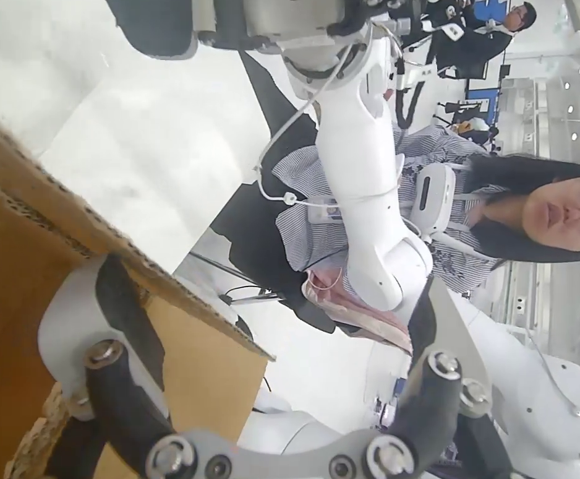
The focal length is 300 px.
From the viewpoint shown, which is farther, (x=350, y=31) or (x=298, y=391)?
(x=298, y=391)

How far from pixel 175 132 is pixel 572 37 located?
791.1 cm

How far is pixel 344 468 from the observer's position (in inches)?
2.29

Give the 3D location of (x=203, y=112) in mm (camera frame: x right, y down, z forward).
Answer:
(-123, -180, 432)

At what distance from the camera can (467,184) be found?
0.693m

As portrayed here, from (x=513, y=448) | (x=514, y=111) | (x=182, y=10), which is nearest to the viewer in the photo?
(x=182, y=10)

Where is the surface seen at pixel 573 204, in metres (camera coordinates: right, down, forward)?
(0.519, -0.065, 0.521)

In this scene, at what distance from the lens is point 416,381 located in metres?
0.077

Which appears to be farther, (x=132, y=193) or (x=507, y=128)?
(x=507, y=128)

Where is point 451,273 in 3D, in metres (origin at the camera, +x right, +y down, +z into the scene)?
(0.378, 0.078, 0.681)

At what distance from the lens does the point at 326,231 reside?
82.3 centimetres

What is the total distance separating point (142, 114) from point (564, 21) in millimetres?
7896

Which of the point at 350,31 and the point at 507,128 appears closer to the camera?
the point at 350,31

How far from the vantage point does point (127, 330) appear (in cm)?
8.3

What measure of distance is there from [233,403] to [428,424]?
205 millimetres

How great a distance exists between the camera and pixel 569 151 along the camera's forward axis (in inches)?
202.10

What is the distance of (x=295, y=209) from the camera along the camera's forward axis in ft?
2.587

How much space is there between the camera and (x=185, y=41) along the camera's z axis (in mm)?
158

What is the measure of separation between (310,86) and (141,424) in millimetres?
275

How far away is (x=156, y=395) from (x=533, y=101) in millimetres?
7401

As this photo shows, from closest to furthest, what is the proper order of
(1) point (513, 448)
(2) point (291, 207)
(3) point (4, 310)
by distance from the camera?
(3) point (4, 310) → (1) point (513, 448) → (2) point (291, 207)

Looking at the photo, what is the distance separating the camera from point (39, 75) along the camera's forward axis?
0.270 m

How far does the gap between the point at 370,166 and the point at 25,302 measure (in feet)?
1.258
